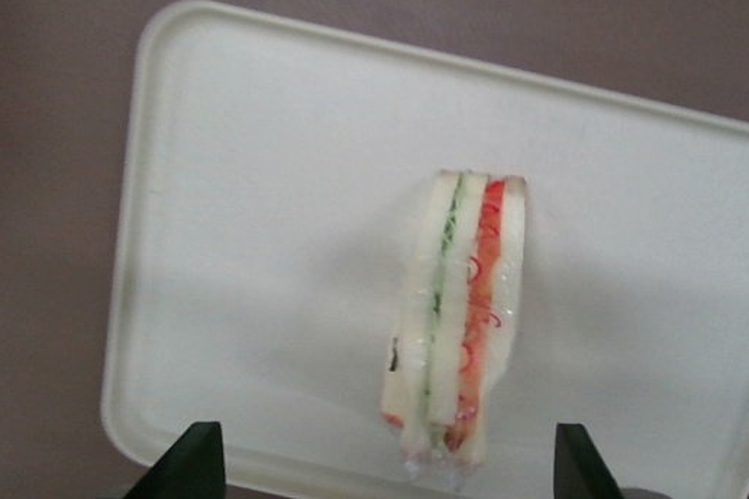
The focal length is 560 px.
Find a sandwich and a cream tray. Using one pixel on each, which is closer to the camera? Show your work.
Sandwich: at (454, 333), depth ≈ 23.9 cm
Cream tray: at (260, 261), depth ≈ 31.8 cm
Comparison: 23.9 < 31.8
Answer: sandwich
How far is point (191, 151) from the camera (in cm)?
30.6
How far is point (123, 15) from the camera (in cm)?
29.7
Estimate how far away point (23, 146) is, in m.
0.313
